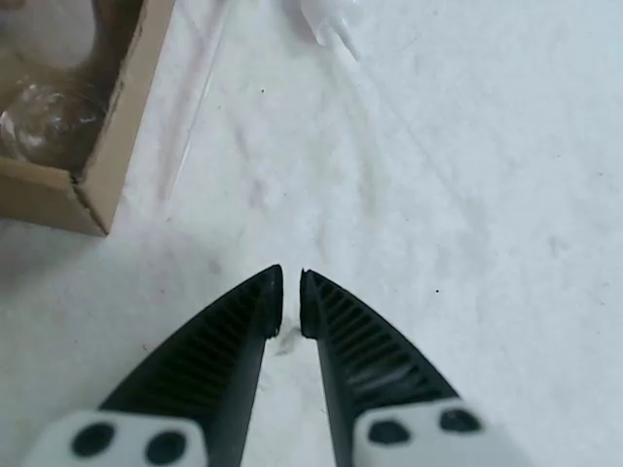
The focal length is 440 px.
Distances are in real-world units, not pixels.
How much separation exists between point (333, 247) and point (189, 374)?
119 millimetres

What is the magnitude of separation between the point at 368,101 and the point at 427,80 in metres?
0.04

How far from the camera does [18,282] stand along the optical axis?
0.17 metres

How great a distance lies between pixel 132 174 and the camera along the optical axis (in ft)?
0.62

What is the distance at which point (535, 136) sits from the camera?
10.36 inches

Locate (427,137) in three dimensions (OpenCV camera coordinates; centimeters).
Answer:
(5.8, -5.2, 23.9)

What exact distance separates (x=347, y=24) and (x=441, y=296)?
154mm

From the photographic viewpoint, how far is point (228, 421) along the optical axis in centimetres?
8.9

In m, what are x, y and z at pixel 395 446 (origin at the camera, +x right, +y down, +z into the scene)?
(0.013, 0.036, 0.075)

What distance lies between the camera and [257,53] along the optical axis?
0.731ft

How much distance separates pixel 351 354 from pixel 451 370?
125 millimetres

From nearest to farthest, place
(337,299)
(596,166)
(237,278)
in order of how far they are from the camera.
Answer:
(337,299) → (237,278) → (596,166)

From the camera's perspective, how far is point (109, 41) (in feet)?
0.62

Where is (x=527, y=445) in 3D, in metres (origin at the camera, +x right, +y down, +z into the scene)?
(0.098, 0.100, 0.208)

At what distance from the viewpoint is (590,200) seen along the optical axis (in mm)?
262

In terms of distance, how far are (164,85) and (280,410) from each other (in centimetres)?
15.4

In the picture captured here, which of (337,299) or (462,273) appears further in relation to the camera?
(462,273)

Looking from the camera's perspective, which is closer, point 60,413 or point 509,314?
point 60,413

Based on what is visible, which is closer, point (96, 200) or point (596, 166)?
point (96, 200)

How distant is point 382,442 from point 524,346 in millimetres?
174

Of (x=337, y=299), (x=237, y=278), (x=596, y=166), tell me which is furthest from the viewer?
(x=596, y=166)

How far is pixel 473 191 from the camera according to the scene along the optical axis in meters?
0.24

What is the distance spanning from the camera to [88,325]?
17.0 centimetres
